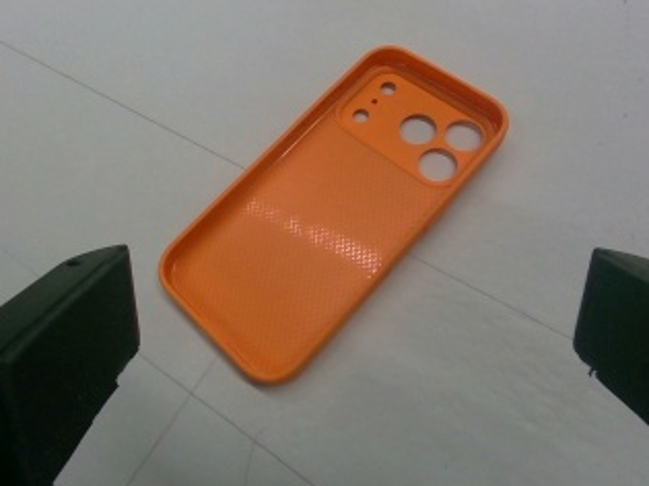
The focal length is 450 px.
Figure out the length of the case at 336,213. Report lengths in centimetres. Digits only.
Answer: 15.6
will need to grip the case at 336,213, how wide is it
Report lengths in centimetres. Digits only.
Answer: 7.7
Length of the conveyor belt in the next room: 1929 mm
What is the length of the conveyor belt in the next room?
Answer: 1929 mm
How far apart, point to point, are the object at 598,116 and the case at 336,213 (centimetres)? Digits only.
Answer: 12.6
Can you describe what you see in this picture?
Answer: An orange phone case with camera cutouts lies open side up on a pale surface marked with thin lines, between two dark gripper fingers.
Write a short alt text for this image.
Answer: Orange phone case on a pale surface between dark gripper fingers.
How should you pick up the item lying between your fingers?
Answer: Grip it gently across its two long sides so that it doesn't bend or slip.
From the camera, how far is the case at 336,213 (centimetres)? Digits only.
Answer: 19.4
